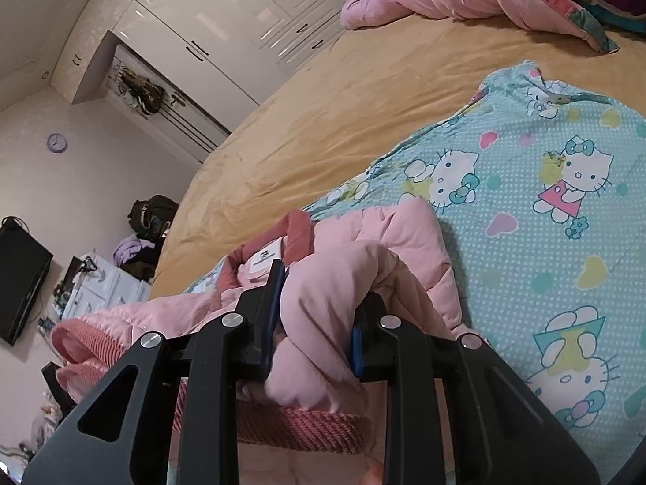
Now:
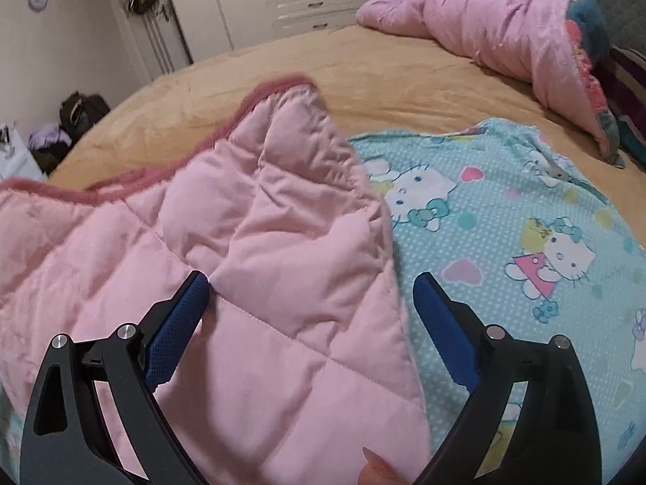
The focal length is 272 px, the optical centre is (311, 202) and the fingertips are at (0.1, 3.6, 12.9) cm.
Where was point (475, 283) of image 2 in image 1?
[512, 229]
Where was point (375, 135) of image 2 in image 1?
[406, 142]
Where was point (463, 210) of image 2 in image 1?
[489, 175]
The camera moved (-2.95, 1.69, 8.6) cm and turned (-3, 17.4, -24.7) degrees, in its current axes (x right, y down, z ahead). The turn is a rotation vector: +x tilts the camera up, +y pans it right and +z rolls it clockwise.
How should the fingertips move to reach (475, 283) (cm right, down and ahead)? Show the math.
In image 1: (512, 229)
Lens distortion: too large to triangulate
Depth by eye ≈ 18.6 cm
Right of the camera ≈ 13.5 cm
Down from the camera ≈ 6.7 cm
From the fingertips = (right, down, depth) − fingertips = (13.5, 6.7, 18.6) − (0.1, 3.6, 12.9) = (13.4, 3.1, 5.7) cm
Would closing now pinch that exact spot? no
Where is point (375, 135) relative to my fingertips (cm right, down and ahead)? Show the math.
In image 1: (406, 142)
Lens distortion: too large to triangulate
Depth by eye ≈ 35.0 cm
Right of the camera ≈ 8.7 cm
Down from the camera ≈ -8.9 cm
From the fingertips = (right, down, depth) − fingertips = (8.7, -8.9, 35.0) − (0.1, 3.6, 12.9) = (8.6, -12.5, 22.1) cm
Would closing now pinch that exact spot? no
